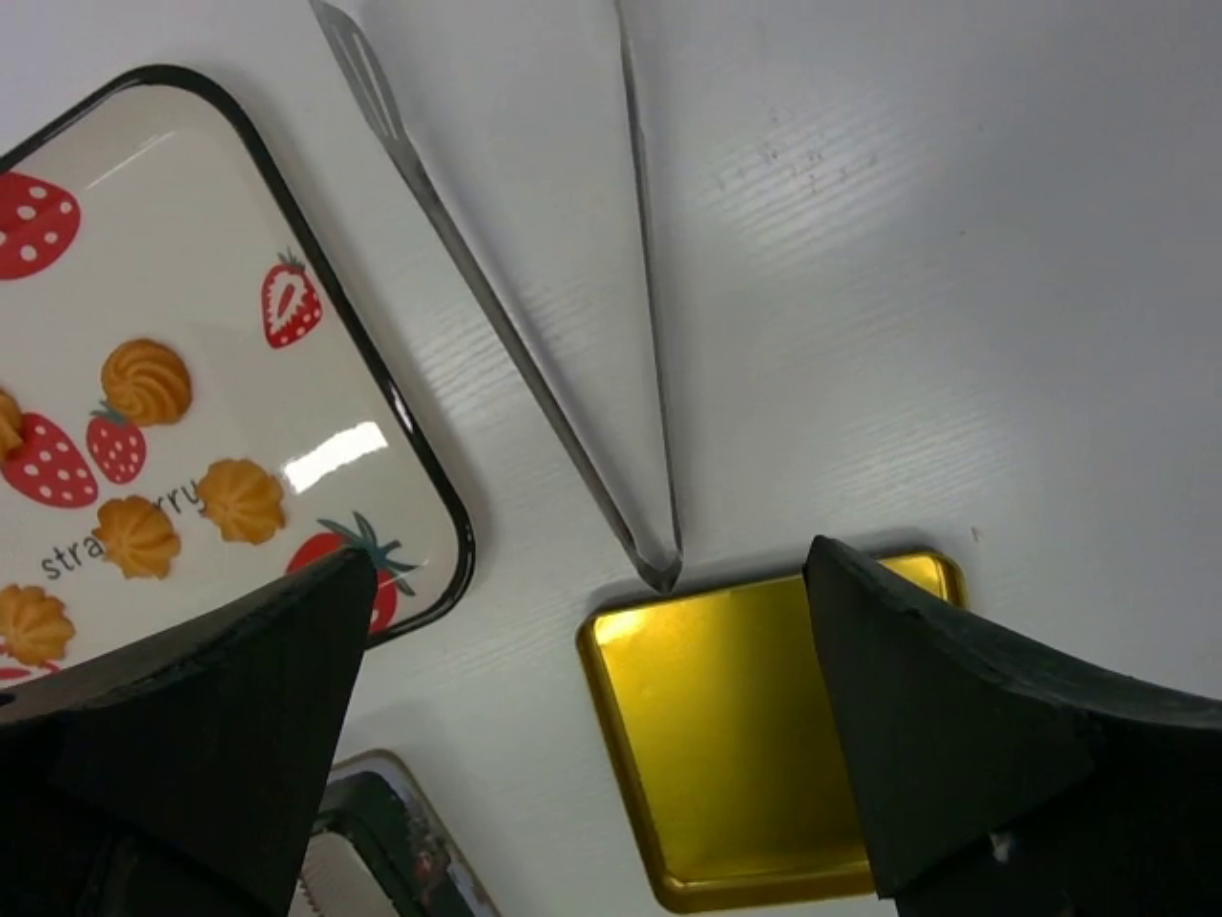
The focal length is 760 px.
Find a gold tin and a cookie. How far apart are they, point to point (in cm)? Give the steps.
Gold tin: at (711, 698), depth: about 36.2 cm
Cookie: at (239, 495), depth: about 36.4 cm
Offset across the image: about 24.8 cm
Depth offset = 36.4 - 36.2 = 0.2 cm
Distance = sqrt(offset across the image^2 + depth offset^2) = sqrt(24.8^2 + 0.2^2) = 24.8 cm
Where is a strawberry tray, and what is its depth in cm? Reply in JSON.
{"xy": [210, 430], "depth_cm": 35.7}
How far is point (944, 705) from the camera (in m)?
0.089
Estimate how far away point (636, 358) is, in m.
0.325
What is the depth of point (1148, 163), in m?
0.282
